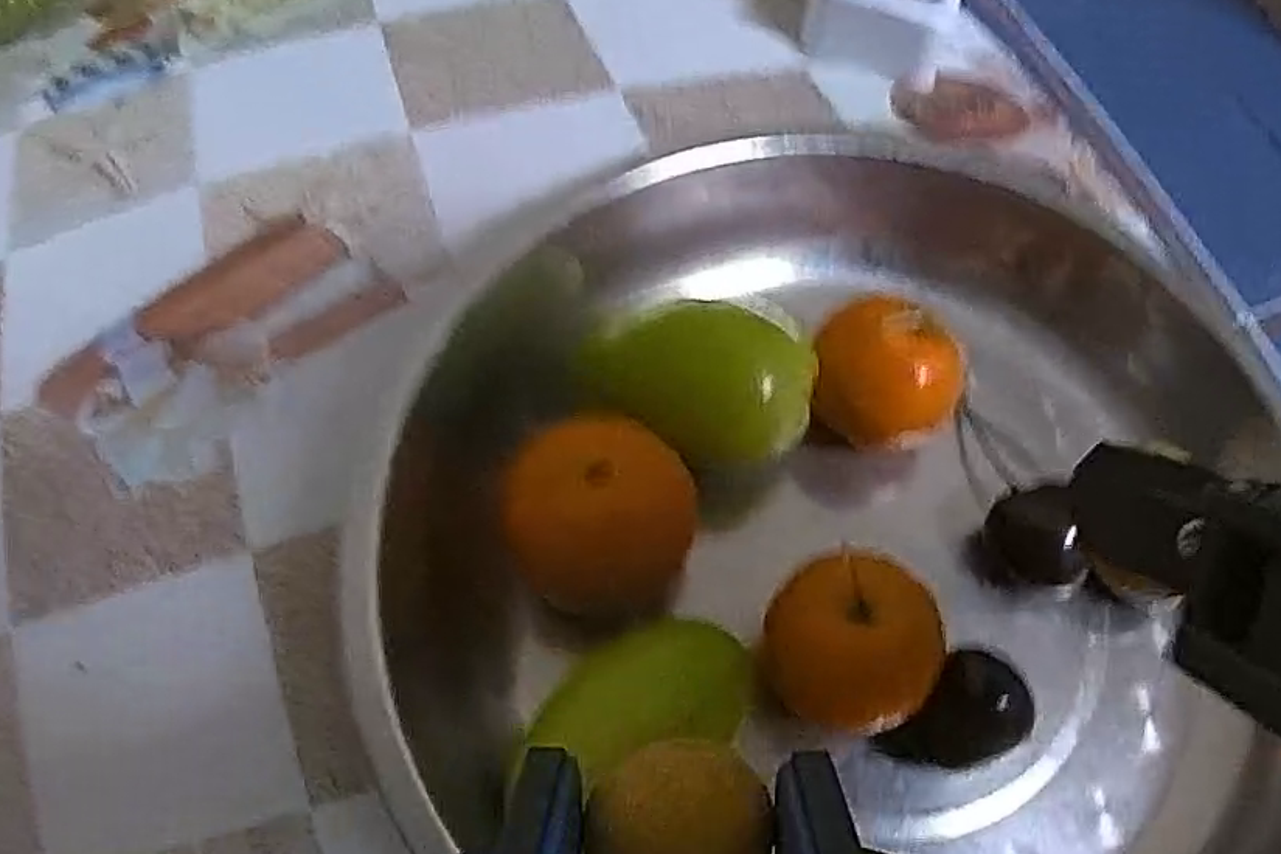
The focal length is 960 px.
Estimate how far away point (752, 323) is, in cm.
20.5
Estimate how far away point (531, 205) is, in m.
0.254
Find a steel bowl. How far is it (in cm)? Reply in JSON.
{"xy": [1145, 843], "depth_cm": 19.4}
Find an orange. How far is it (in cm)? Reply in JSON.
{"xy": [601, 514], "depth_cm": 18.3}
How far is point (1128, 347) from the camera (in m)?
0.238
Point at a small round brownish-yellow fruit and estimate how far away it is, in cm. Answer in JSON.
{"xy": [679, 815], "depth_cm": 11.6}
